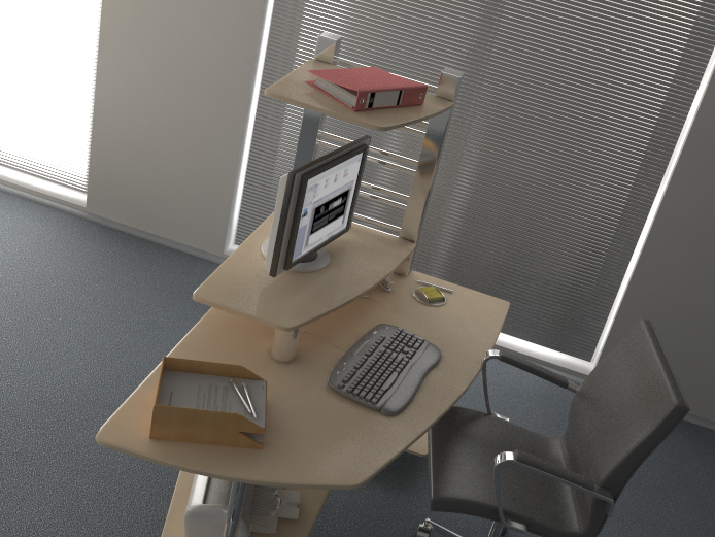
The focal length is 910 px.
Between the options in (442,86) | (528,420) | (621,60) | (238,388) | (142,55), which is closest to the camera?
(238,388)

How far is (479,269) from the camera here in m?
4.54

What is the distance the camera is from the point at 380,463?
2632 mm

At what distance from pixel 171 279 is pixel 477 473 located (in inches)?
86.7

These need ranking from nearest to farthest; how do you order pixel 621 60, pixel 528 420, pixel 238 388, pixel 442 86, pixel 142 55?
pixel 238 388 → pixel 442 86 → pixel 621 60 → pixel 528 420 → pixel 142 55

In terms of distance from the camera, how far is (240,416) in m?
2.52

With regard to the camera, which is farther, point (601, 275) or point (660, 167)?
point (601, 275)

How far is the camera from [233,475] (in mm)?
2475

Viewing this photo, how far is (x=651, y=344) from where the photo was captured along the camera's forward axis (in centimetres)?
290

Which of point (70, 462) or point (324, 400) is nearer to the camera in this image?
point (324, 400)

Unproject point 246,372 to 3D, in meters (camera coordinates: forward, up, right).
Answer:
(2.71, -0.31, -0.32)

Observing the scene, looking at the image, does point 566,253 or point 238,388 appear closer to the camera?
point 238,388

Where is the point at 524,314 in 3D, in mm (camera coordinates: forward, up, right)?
(4569, -233, 843)

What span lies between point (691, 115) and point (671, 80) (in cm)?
20

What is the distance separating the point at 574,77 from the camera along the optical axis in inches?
158

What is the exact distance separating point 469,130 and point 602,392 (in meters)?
1.65

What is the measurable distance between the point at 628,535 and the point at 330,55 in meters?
2.23

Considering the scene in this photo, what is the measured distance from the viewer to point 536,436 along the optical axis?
10.7 feet

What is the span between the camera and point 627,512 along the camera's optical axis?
378cm

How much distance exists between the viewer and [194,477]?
291 cm

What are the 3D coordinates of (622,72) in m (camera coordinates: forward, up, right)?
(3.93, 0.86, 1.16)

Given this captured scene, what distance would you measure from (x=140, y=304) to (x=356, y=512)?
1.56 m

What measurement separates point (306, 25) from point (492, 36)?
0.88 metres
